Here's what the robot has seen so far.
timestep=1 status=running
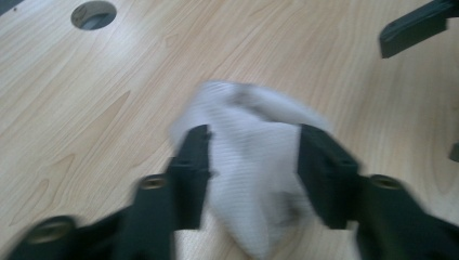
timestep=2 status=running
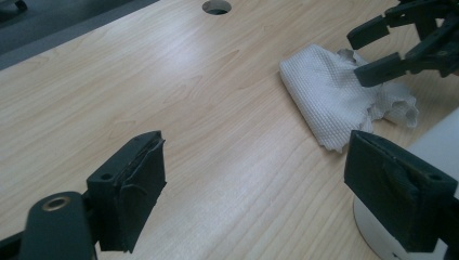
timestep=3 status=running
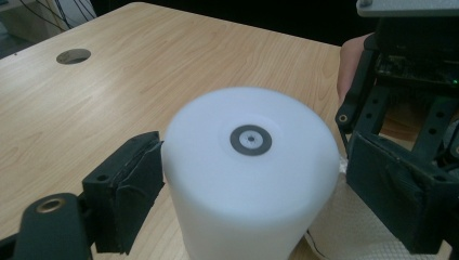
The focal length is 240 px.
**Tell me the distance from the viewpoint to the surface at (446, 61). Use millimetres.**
Along the camera's viewing axis, the surface at (446, 61) is 129 millimetres out.

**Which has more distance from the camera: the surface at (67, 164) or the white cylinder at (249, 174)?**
Comparing the white cylinder at (249, 174) with the surface at (67, 164), the object at greater depth is the surface at (67, 164).

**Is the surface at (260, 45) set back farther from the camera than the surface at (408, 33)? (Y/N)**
Y.

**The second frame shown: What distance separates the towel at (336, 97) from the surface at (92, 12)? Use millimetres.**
As the crow flies, the towel at (336, 97) to the surface at (92, 12) is 1568 millimetres.

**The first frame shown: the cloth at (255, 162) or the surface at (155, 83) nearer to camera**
Comparing the cloth at (255, 162) with the surface at (155, 83), the nearer to the camera is the cloth at (255, 162).

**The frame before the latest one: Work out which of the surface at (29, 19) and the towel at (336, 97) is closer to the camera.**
Comparing how far the surface at (29, 19) and the towel at (336, 97) are from the camera, the nearer is the towel at (336, 97).

